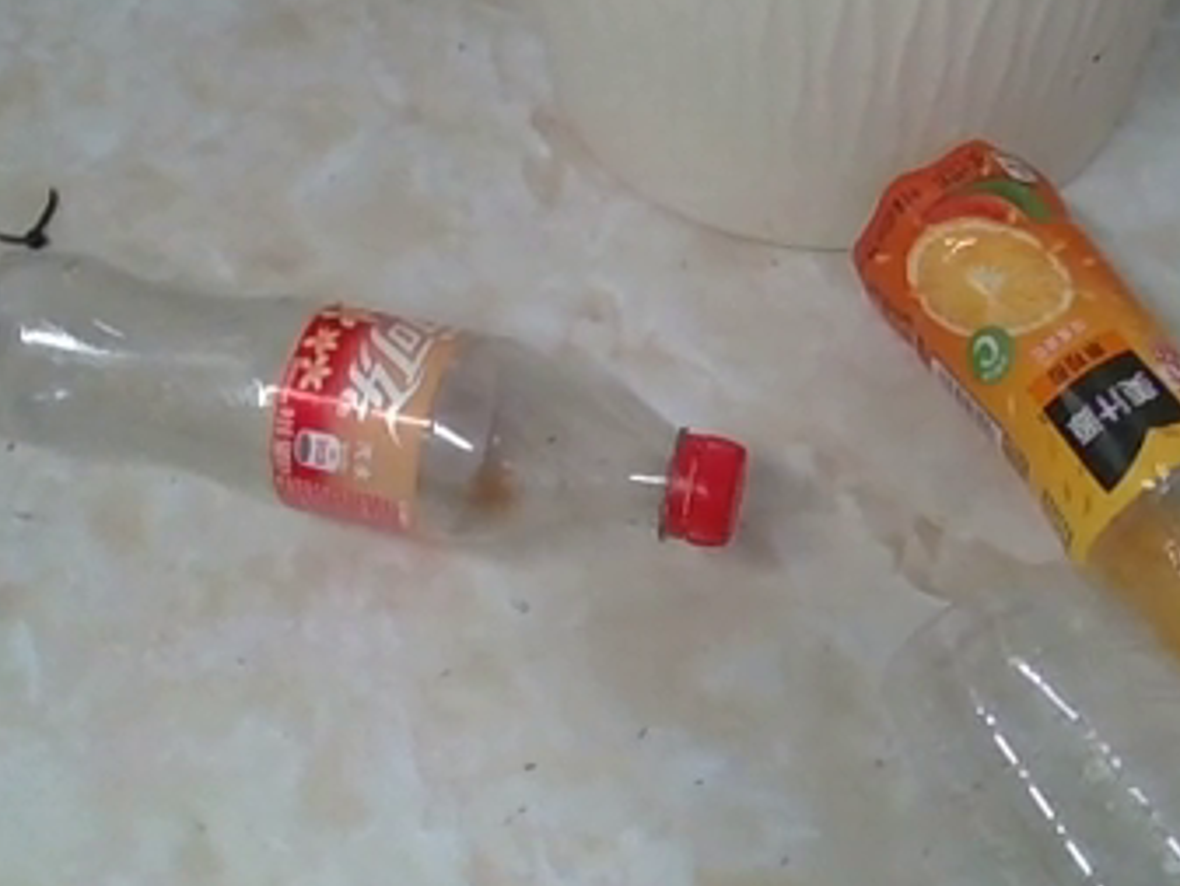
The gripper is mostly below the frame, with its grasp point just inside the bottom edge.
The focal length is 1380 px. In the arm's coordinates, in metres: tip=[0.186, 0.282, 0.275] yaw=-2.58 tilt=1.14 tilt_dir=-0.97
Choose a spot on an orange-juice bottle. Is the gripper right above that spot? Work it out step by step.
Orange-juice bottle: pixel (1108, 425)
Going straight down, the gripper lands: below the picture
Error right in the picture ~ 0.118 m
Error up in the picture ~ 0.176 m
Picture right, in the arm's axes = (cos(yaw), sin(yaw)) = (cos(-2.58), sin(-2.58)) = (-0.846, -0.533)
Picture up, in the arm's axes = (-sin(yaw), cos(yaw)) = (0.533, -0.846)
Move = error right * picture right + error up * picture up = 0.118 * (-0.846, -0.533) + 0.176 * (0.533, -0.846) = (-0.006, -0.212) m
Target = tip + move = (0.186, 0.282) + (-0.006, -0.212) = (0.180, 0.070) m
Distance to move = sqrt((-0.006)**2 + (-0.212)**2) = 0.212 m
Lined up (within 0.02 m)? 0.212 >= 0.02, so no
